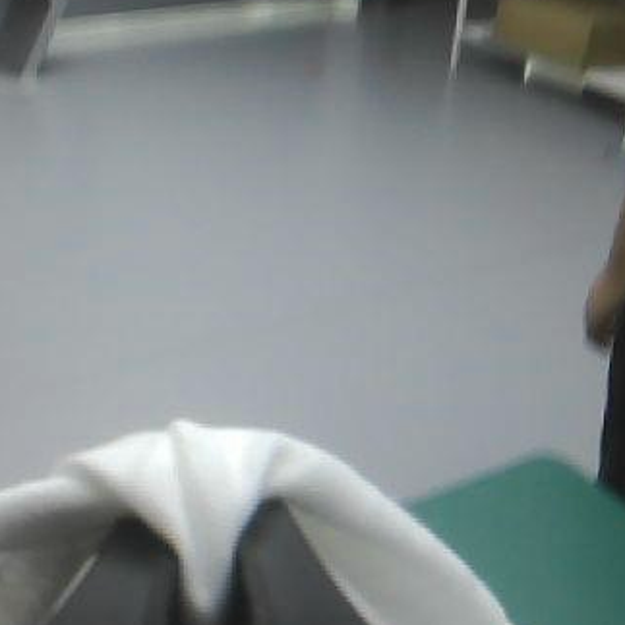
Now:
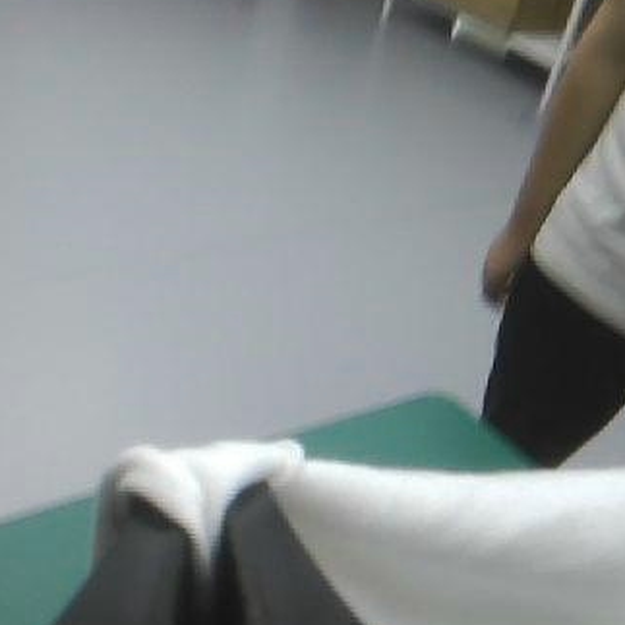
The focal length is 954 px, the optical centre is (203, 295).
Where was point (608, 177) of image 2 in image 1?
out of view
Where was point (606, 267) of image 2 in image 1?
out of view
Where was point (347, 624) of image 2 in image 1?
on the gripper
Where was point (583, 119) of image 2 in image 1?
out of view
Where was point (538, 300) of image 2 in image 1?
out of view
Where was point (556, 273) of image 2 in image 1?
out of view
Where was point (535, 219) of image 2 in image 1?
out of view
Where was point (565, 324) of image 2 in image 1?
out of view
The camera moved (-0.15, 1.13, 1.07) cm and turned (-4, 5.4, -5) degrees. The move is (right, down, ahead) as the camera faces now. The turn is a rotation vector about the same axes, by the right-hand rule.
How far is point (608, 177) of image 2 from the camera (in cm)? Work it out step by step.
In image 1: out of view, so can't triangulate
Estimated depth ≈ 115.9 cm
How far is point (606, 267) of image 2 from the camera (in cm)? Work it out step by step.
In image 1: out of view, so can't triangulate
Estimated depth ≈ 116.8 cm
